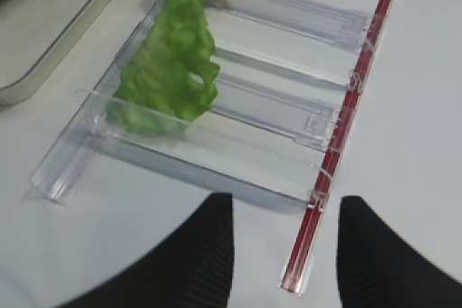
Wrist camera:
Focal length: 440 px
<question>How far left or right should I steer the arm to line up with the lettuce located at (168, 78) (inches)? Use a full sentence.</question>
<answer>Measured sideways from the fingers, the position of the lettuce located at (168, 78) is 3 inches to the left.</answer>
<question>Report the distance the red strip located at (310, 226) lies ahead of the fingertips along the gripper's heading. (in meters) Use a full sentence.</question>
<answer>Depth-wise, along the approach, the red strip located at (310, 226) lies in front of the fingers by 0.15 meters.</answer>
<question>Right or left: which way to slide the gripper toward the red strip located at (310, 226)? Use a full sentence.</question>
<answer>With the gripper as reference, the red strip located at (310, 226) sits to the right.</answer>
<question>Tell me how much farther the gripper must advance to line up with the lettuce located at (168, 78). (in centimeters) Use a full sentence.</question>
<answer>Ignoring sideways offset, the lettuce located at (168, 78) is ahead of the fingertips along the gripper's pointing direction by 18 centimeters.</answer>
